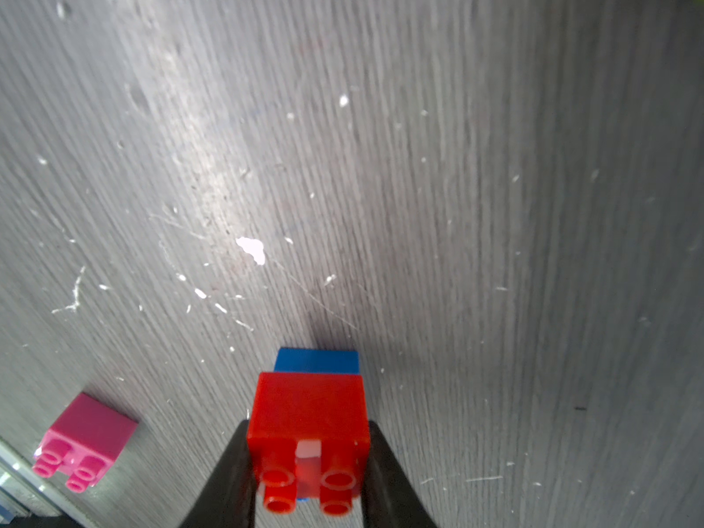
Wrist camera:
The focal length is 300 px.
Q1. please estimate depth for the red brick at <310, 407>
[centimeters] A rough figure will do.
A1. 9 cm

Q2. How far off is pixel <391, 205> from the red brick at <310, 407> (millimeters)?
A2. 60 mm

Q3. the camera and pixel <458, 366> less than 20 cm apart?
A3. yep

